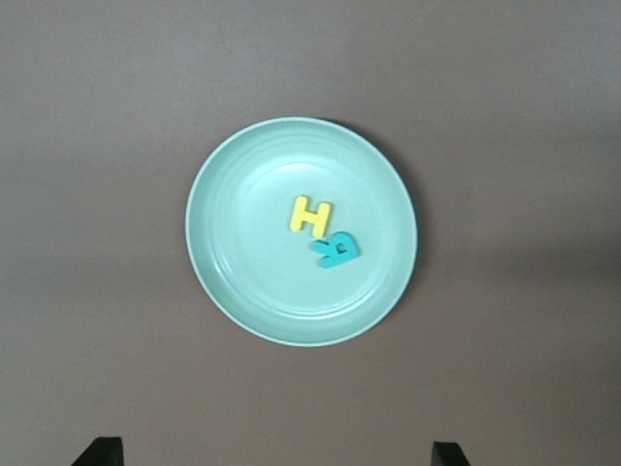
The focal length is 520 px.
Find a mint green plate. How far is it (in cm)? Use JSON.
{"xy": [297, 286], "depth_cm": 47.7}
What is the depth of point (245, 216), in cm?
46.7
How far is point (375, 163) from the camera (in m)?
0.42
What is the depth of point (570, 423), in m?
0.47
